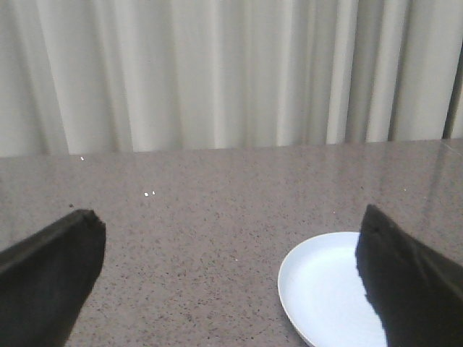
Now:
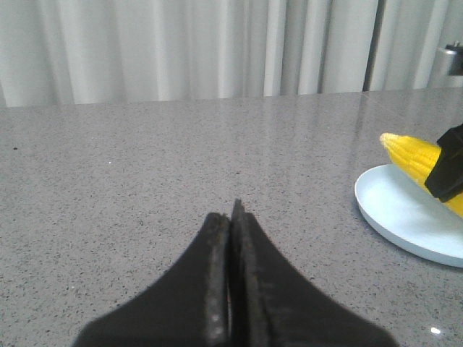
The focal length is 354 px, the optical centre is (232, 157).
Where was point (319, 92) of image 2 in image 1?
[390, 140]
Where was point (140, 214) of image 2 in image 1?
[189, 303]
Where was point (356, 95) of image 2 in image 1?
[434, 143]
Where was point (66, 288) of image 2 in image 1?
out of view
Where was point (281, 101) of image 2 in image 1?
[347, 151]
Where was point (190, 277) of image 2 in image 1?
on the gripper
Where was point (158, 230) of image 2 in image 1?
[207, 329]
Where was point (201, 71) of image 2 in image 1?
[259, 117]
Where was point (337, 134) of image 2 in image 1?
[416, 200]
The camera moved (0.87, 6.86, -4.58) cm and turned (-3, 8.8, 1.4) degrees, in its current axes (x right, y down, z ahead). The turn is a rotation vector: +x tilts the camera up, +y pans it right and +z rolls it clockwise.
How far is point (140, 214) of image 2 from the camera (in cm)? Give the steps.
Match in image 1: (189, 303)
Lens distortion: small
Without the rotation = (189, 303) rotated by (3, -8.8, -1.4) degrees = (137, 287)
Parallax in y = 287 - 214 = 73 px
Pixels from centre = 287 - 157 = 130 px
Depth = (focal length × move down - pixels from centre × move ahead) / parallax = (354 × 6.86 - 130 × (-4.58)) / 73 = (2428.44 - (-595.4)) / 73 = 3023.84 / 73 = 41.4 cm
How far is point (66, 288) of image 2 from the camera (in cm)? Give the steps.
Match in image 1: out of view, so can't triangulate
Depth by eye ≈ 31.8 cm
